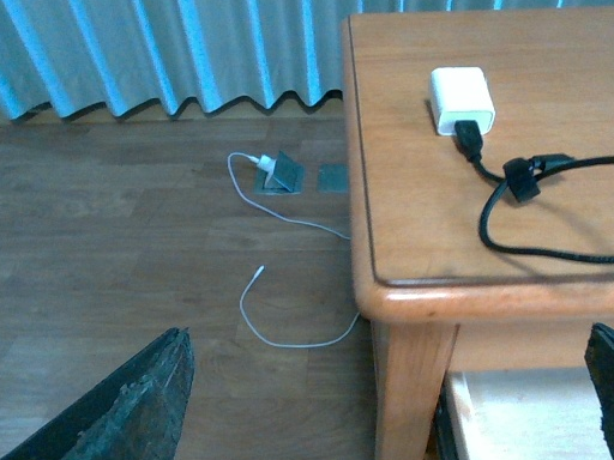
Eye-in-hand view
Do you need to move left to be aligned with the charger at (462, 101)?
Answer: No
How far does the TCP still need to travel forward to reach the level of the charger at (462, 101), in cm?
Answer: 25.3 cm
